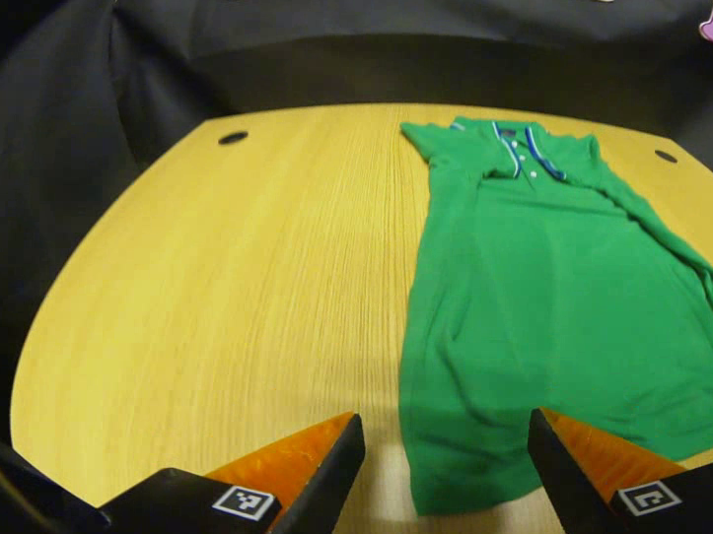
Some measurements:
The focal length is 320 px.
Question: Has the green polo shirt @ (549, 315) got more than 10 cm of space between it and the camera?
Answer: Yes.

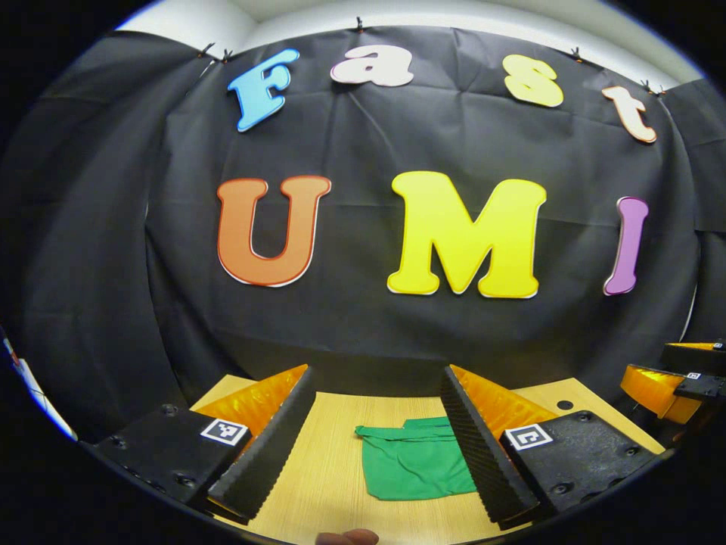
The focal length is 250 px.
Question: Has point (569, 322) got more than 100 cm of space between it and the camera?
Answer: No.

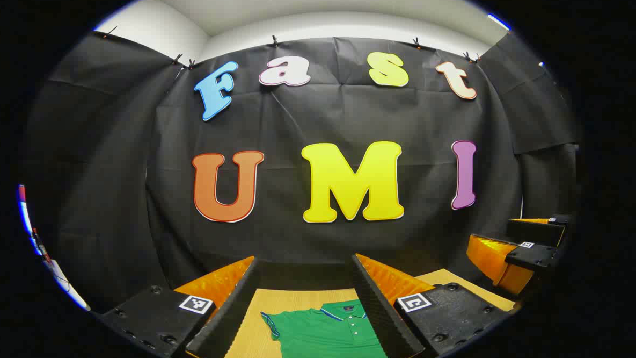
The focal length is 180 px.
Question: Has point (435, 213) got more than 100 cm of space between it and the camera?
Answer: No.

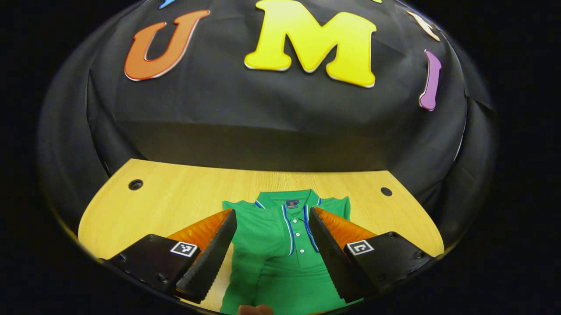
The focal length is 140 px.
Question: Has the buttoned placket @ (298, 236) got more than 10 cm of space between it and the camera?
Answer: Yes.

